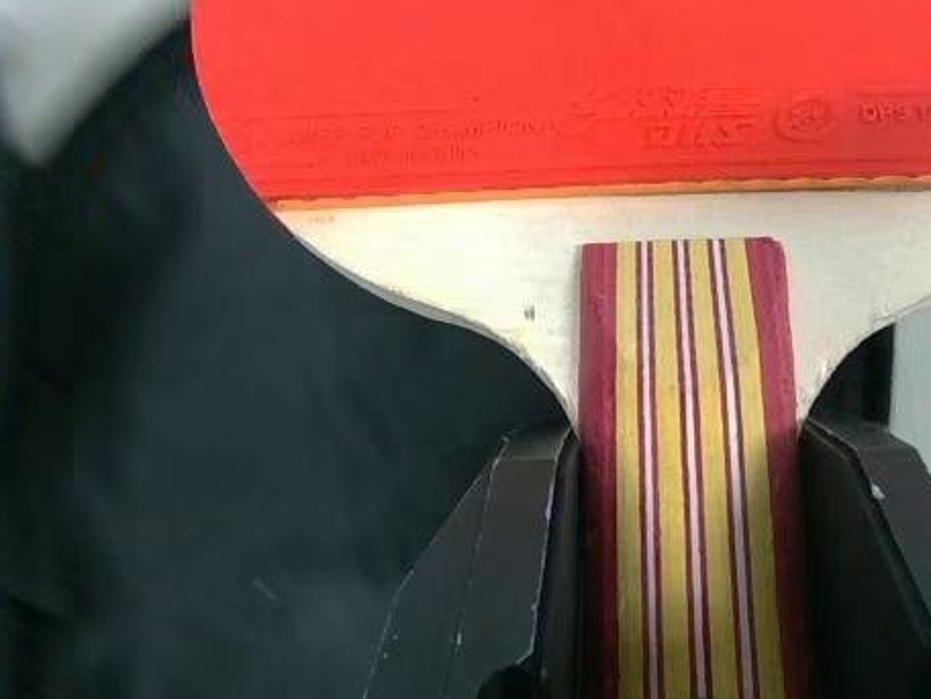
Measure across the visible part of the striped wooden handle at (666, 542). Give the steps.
Actual size ≈ 2.2 cm
Opposite edges: (588, 548), (798, 533)
Size in pixels = √((798 − 588)² + (548 − 533)²) = 211 px
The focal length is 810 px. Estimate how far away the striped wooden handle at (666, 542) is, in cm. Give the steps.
Distance = focal length × actual size / size in pixels = 810 × 2.2 / 211 = 8.4 cm
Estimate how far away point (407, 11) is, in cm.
10.9
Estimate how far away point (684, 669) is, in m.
0.078
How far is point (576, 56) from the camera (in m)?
0.108
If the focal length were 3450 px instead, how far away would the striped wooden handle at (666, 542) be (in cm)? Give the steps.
Distance = focal length × actual size / size in pixels = 3450 × 2.2 / 211 = 36.0 cm
